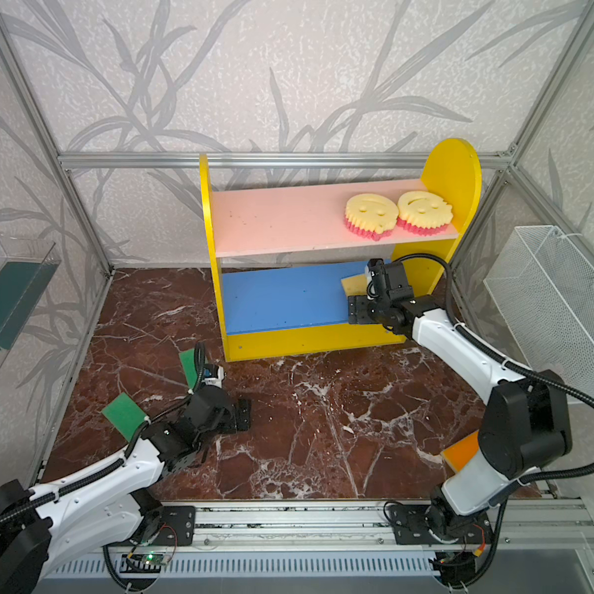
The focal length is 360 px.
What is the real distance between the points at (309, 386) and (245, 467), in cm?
25.4
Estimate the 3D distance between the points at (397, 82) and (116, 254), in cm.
96.8
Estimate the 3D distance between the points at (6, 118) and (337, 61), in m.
0.744
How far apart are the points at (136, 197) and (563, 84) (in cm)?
109.1
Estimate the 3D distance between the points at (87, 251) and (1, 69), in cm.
51.6
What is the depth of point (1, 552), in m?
0.408
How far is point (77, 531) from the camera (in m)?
0.520
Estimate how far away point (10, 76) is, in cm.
78.9
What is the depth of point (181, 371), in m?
0.983
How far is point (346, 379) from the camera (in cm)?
97.2
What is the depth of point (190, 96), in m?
0.864
